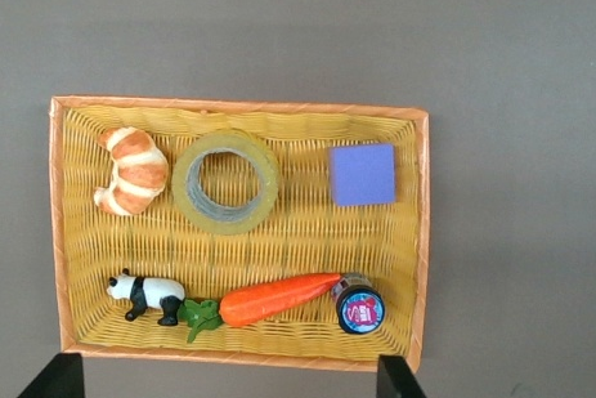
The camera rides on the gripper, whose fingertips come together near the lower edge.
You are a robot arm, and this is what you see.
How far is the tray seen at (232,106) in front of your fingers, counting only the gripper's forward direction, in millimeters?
The remaining forward travel before the fingers are even with the tray seen at (232,106) is 360 millimeters.
